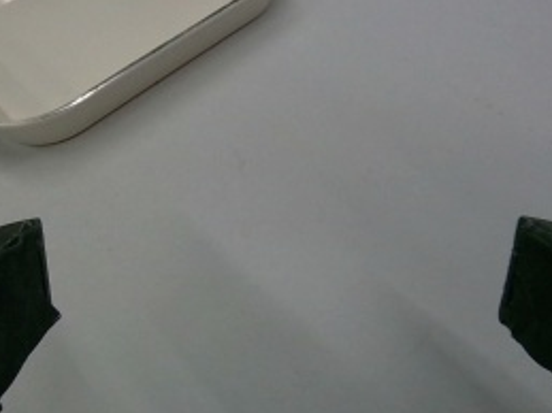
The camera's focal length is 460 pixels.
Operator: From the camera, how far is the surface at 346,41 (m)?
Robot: 0.190 metres
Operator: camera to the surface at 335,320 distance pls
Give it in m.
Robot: 0.125 metres
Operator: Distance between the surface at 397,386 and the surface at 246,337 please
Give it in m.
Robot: 0.039 metres
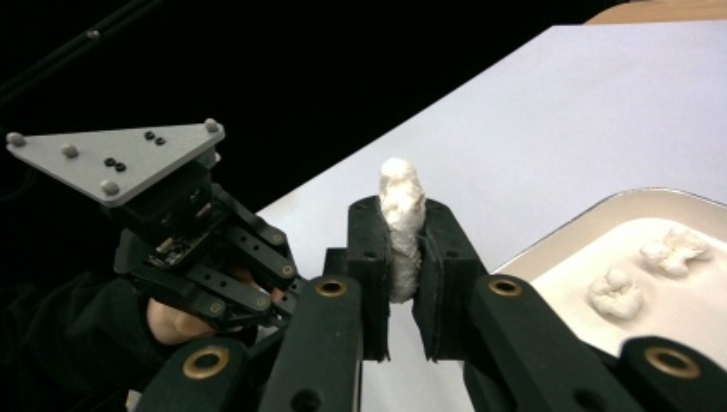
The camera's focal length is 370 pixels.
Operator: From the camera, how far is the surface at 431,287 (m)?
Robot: 0.083 metres
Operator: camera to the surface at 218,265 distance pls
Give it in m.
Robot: 0.213 metres
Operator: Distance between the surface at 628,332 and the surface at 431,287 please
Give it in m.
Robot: 0.148 metres
